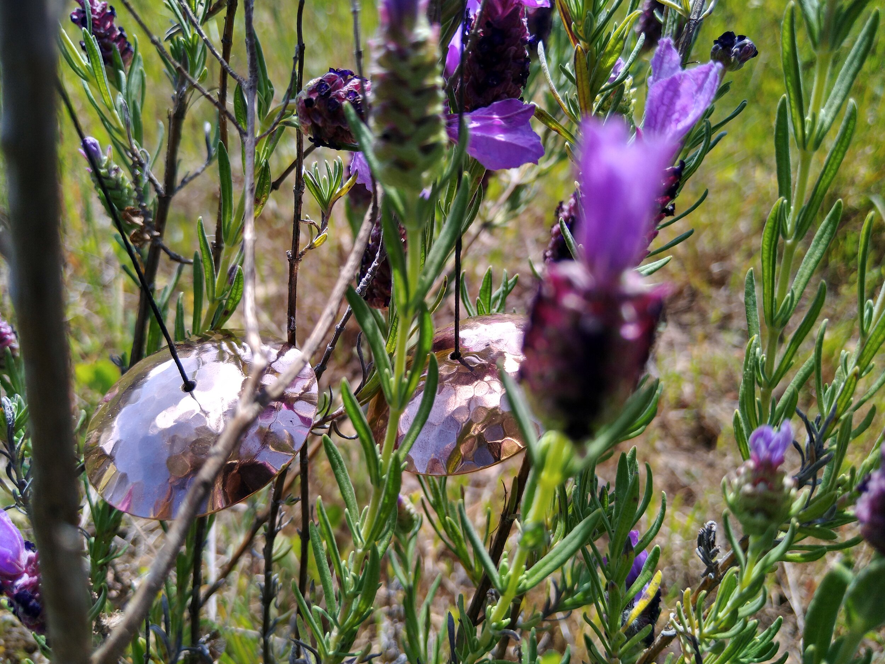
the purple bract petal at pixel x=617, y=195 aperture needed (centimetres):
0.9
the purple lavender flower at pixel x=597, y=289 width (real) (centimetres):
1.4
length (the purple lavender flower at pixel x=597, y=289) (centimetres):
3.8
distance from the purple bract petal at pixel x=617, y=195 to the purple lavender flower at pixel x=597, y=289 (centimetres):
1.2
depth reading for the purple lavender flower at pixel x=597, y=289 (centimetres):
11.4
